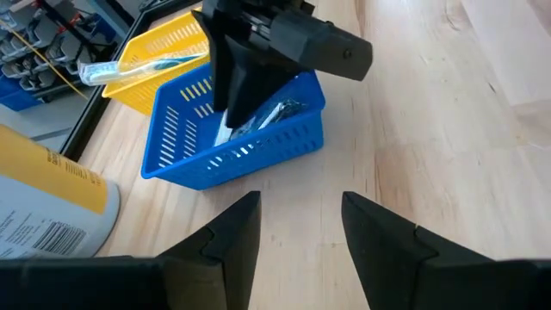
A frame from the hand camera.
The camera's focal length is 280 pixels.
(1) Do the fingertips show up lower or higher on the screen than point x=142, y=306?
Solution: Higher
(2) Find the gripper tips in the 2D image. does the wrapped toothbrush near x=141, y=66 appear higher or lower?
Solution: Higher
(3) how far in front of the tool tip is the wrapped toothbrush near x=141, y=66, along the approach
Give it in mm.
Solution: Approx. 253 mm
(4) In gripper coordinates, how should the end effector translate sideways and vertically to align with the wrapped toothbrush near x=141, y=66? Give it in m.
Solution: Left 0.17 m, then up 0.04 m
